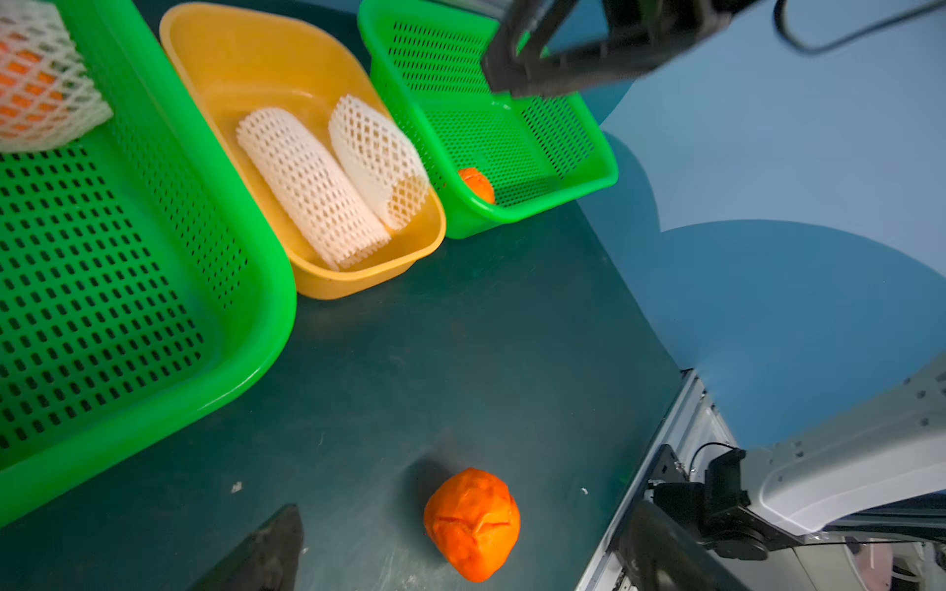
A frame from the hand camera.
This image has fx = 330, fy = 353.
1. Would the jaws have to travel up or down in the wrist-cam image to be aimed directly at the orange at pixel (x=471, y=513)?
Down
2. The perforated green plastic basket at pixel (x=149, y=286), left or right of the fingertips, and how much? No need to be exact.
9 in left
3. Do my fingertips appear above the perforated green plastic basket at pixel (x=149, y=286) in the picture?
No
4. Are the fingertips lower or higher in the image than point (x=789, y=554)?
Higher
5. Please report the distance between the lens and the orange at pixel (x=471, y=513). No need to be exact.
10 in
